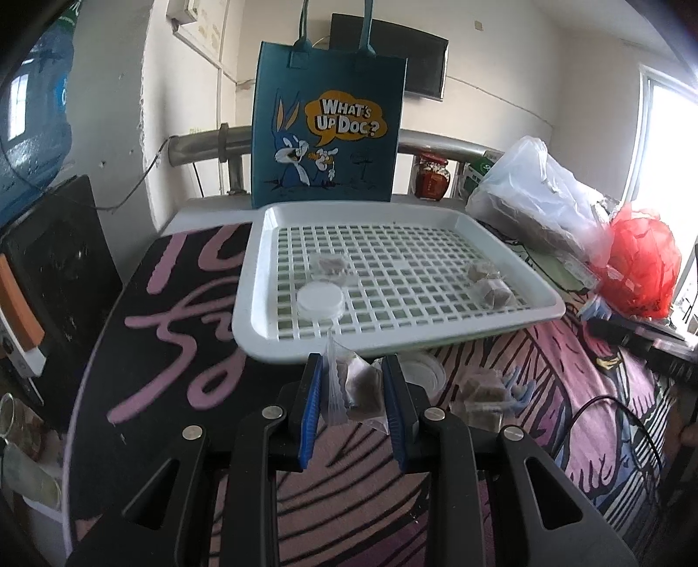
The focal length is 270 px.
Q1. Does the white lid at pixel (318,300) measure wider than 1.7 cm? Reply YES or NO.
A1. YES

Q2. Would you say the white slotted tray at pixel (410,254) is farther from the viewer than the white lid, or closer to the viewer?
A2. farther

